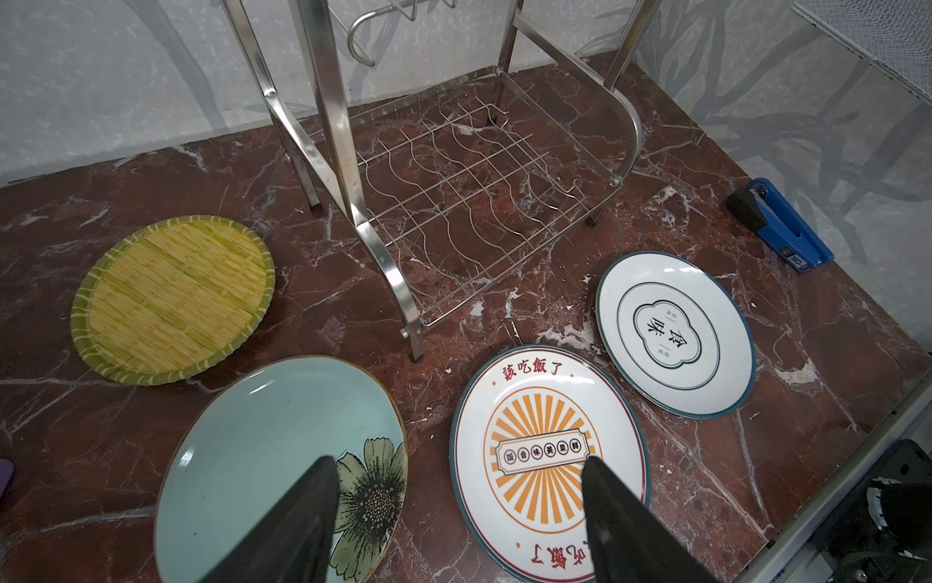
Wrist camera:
> If the camera pans left, does the teal plate at 308,407 leave the frame later or earlier than whatever is at the centre right now?
A: later B: earlier
A
> Pushing it toward the image centre, which direction does the teal plate at 308,407 go: left or right?
A: right B: left
A
> If this image were displayed mirrored, would the yellow ribbed plate at 173,298 show up on the right or left half?
A: left B: right
B
